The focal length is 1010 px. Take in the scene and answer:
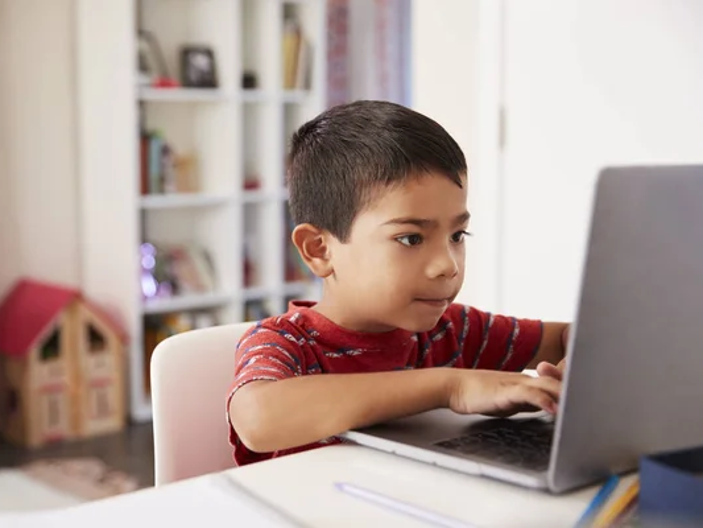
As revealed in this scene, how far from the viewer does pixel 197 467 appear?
121 cm

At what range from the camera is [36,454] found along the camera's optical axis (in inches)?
141

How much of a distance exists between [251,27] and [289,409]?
360 centimetres

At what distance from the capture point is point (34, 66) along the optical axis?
3.97 meters

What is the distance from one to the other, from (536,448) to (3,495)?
101 inches

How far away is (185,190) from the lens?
422 centimetres

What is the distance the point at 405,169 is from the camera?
1148 millimetres

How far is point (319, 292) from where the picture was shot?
459 centimetres

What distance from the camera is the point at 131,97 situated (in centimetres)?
381

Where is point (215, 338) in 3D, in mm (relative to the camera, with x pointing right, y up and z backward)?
(-170, -93, -1263)

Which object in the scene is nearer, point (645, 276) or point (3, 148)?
point (645, 276)

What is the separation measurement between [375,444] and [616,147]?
4.48ft

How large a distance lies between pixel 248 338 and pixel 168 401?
5.4 inches

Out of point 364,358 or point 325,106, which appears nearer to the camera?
point 364,358

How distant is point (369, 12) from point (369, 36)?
0.40 ft

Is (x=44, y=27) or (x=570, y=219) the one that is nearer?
(x=570, y=219)

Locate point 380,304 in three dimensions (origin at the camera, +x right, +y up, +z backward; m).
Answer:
(0.03, -0.05, -1.14)

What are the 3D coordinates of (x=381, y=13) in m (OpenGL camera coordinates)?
(0.15, 1.26, -5.10)

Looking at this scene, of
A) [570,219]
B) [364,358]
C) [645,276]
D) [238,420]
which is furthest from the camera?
[570,219]

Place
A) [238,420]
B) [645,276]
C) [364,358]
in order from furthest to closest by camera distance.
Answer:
[364,358]
[238,420]
[645,276]

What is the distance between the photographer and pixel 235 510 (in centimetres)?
80

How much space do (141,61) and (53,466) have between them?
5.36ft

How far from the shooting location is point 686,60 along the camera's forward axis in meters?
1.97
